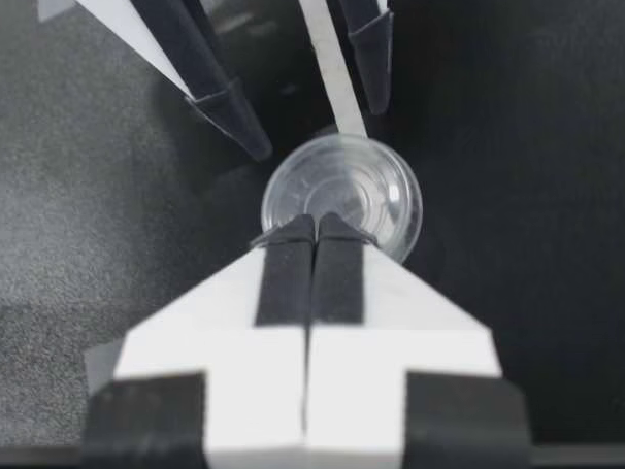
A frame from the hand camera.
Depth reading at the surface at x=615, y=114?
207 mm

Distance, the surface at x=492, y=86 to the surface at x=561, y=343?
88 mm

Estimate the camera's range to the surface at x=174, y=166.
254 mm

